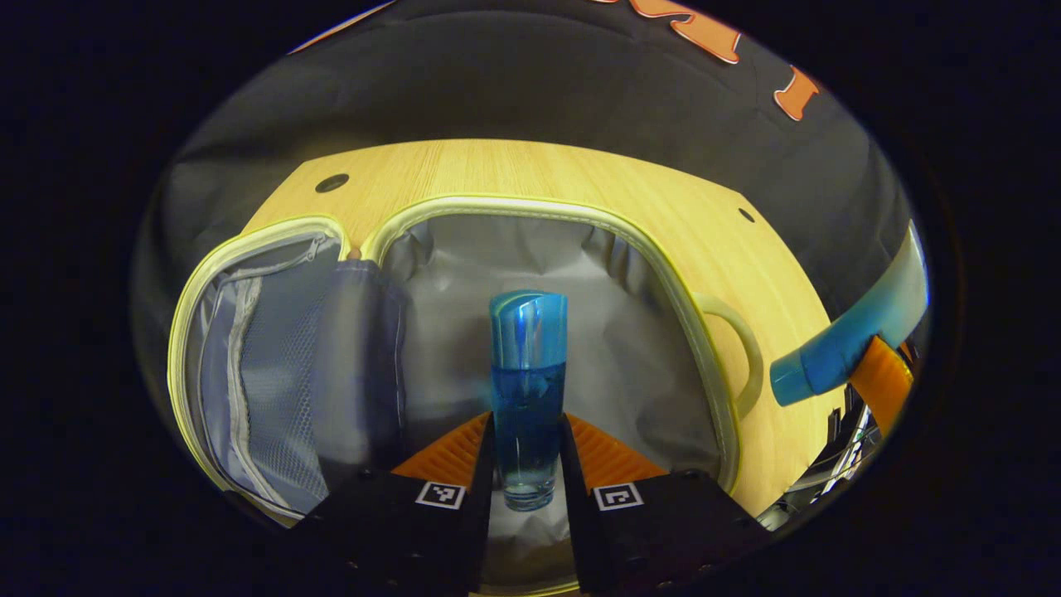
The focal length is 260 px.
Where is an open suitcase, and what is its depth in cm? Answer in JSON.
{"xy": [465, 206], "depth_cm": 21.5}
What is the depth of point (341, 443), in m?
0.093
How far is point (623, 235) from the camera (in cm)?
22.4
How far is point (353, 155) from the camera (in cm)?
38.3
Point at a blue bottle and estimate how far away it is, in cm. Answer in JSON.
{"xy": [527, 390], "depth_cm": 11.8}
